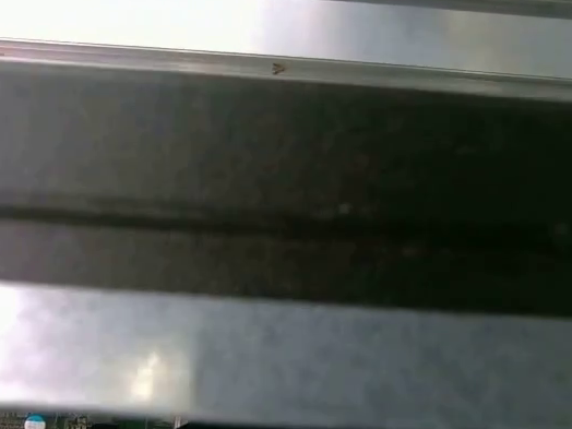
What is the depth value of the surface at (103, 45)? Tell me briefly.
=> Close to 20.7 centimeters.
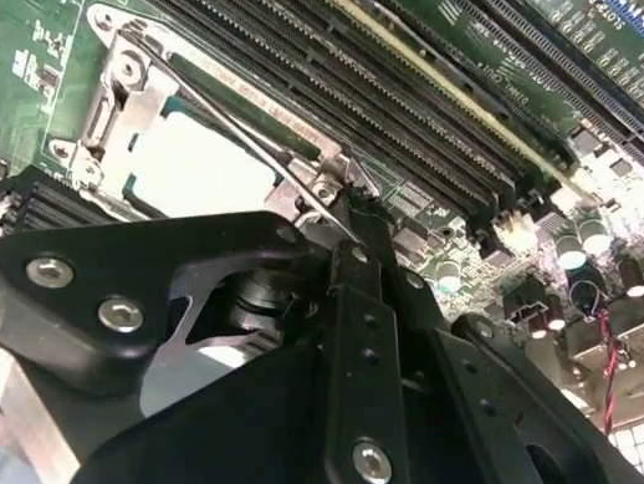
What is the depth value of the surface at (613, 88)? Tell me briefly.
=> Close to 12.5 centimeters.
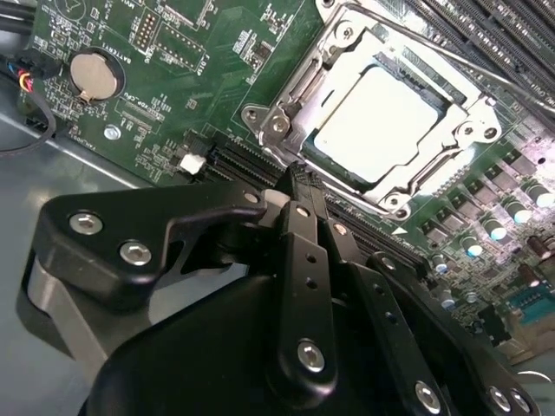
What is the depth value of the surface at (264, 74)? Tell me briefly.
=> Close to 14.8 centimeters.
